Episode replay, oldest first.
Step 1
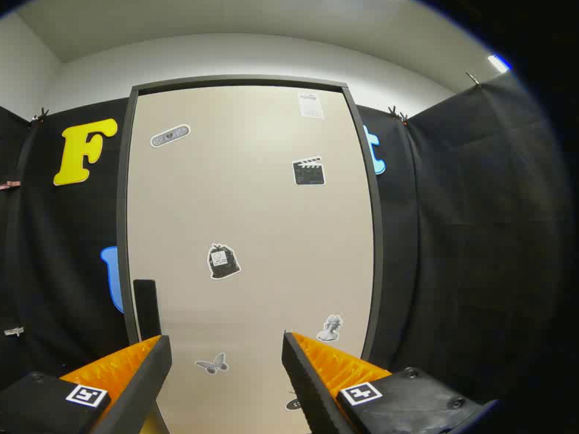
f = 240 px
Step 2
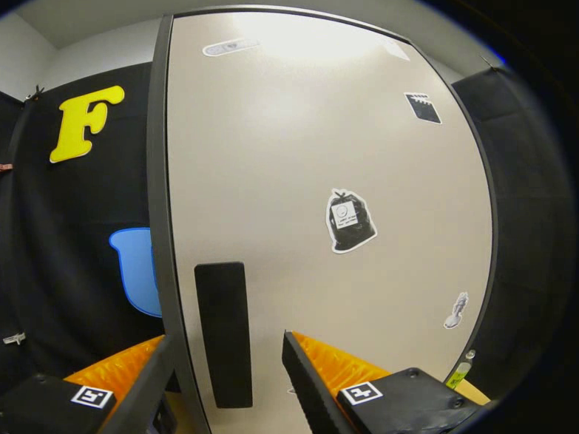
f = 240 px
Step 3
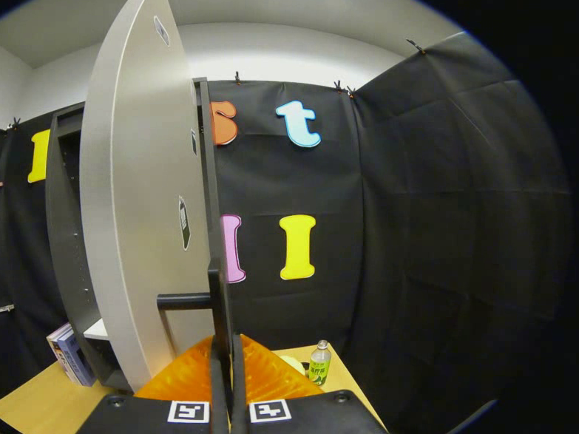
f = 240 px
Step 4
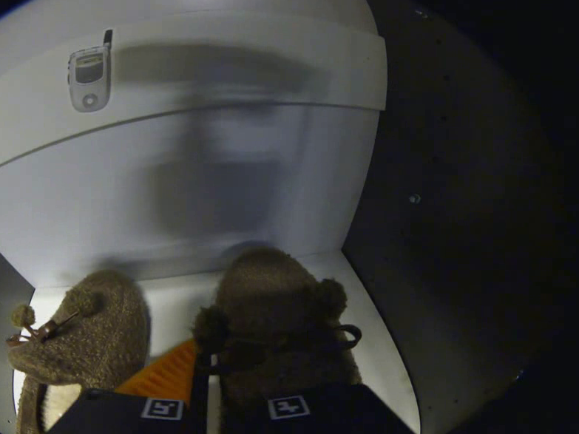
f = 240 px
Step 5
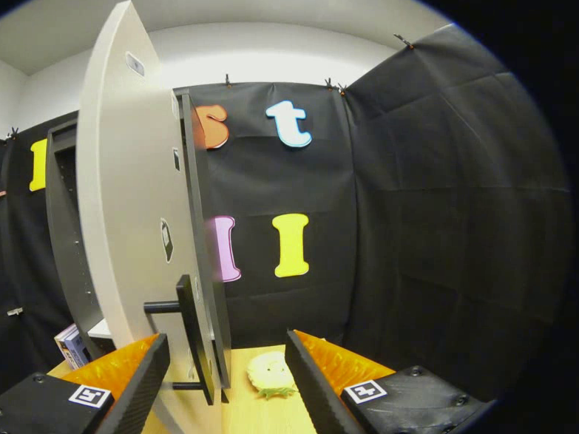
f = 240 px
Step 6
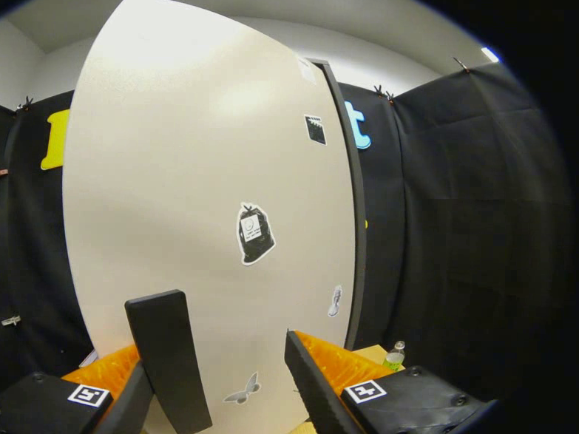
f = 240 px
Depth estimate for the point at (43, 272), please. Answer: 49.0 cm
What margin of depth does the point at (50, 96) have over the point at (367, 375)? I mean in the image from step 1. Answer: 54.8 cm
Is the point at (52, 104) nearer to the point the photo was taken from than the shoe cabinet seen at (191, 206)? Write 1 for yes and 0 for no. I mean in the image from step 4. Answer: 1
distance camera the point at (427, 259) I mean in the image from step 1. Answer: 85.9 cm
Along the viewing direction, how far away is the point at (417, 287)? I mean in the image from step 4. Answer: 14.0 cm
